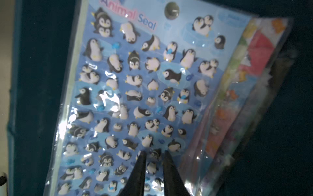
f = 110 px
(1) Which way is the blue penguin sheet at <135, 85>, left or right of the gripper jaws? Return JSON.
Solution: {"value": "left"}
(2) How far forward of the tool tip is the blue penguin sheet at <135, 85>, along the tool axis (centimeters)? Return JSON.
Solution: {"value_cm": 1.8}
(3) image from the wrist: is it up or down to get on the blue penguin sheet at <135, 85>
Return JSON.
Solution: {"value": "up"}
